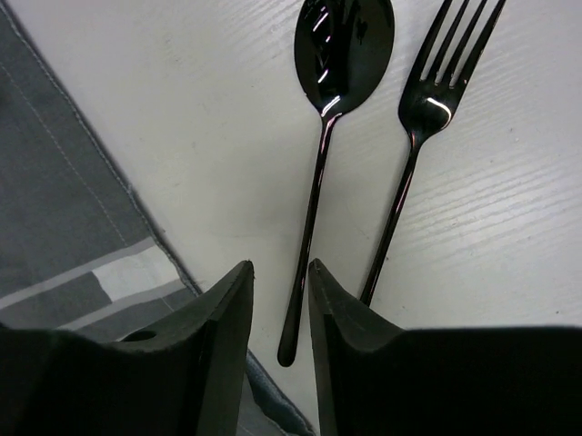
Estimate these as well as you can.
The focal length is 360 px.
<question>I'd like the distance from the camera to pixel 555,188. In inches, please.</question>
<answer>The camera is 6.5 inches from pixel 555,188.</answer>
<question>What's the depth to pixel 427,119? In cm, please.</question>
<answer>The depth is 15.8 centimeters.</answer>
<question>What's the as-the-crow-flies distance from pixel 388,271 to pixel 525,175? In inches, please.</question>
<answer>approx 3.1 inches</answer>
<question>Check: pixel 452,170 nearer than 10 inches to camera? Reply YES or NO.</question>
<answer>YES</answer>
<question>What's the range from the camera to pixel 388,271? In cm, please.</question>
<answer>Around 19.5 centimeters.</answer>
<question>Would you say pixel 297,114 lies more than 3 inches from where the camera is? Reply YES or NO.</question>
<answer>YES</answer>
